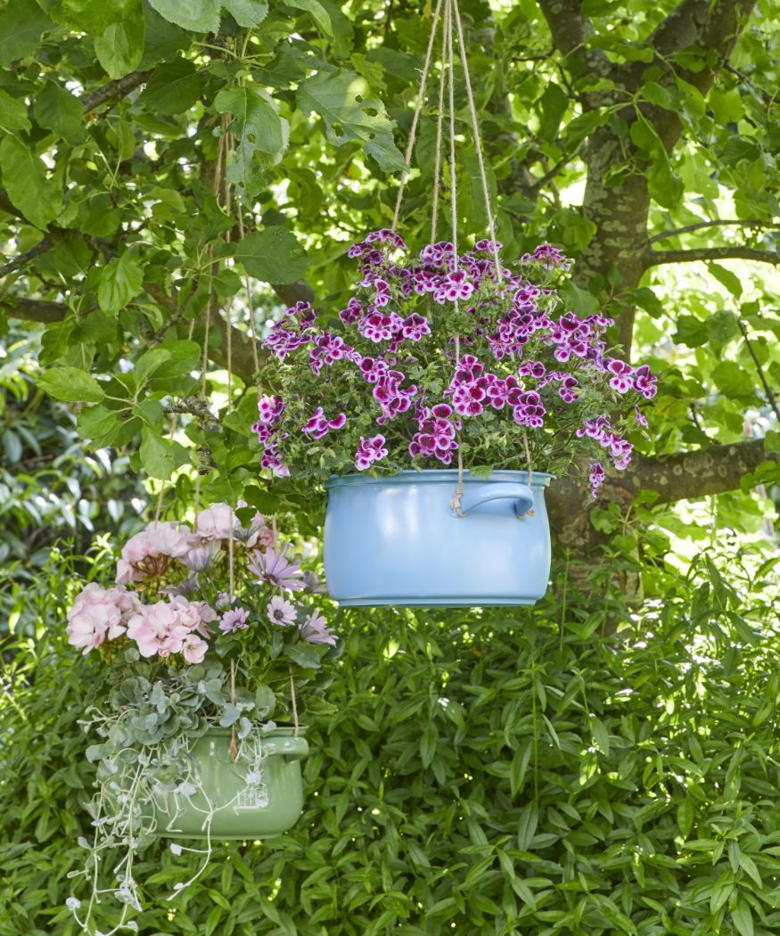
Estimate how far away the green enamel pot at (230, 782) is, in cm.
248.3
